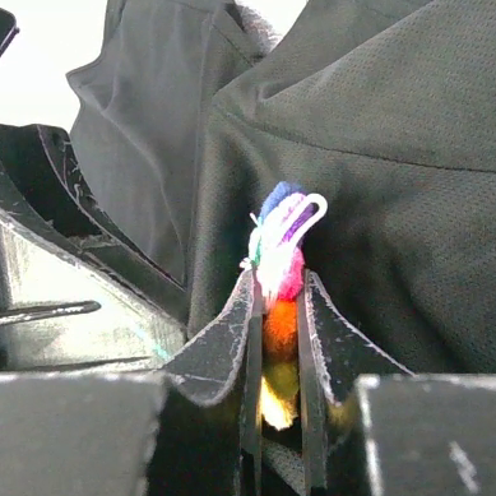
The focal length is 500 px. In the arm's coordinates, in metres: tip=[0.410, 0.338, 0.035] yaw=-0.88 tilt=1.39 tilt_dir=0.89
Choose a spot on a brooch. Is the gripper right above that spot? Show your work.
Brooch: at (283, 248)
Where the gripper would land: (332, 295)
Gap right in the image ≈ 0.012 m (measured in the arm's xy plane; from this camera angle, the point appears left of the landing spot)
Gap up in the image ≈ 0.004 m
Image right, in the arm's axes = (cos(yaw), sin(yaw)) = (cos(-0.88), sin(-0.88)) = (0.637, -0.771)
Image up, in the arm's axes = (-sin(yaw), cos(yaw)) = (0.771, 0.637)
Move = gap right × image right + gap up × image up = 0.012 × (0.637, -0.771) + 0.004 × (0.771, 0.637) = (0.011, -0.007) m
New position = tip + move = (0.410, 0.338) + (0.011, -0.007) = (0.421, 0.331) m
Length of the move = √(0.011² + (-0.007)²) = 0.013 m
Lined up (within 0.02 m)? 0.013 < 0.02, so yes
